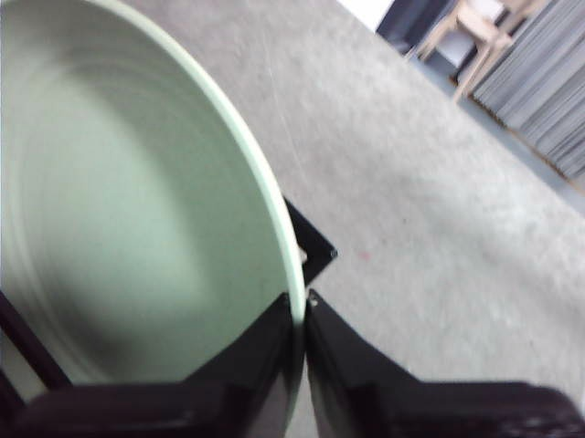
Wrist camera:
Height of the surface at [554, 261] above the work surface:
0.0 cm
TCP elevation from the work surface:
16.5 cm
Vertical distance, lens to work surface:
27.2 cm
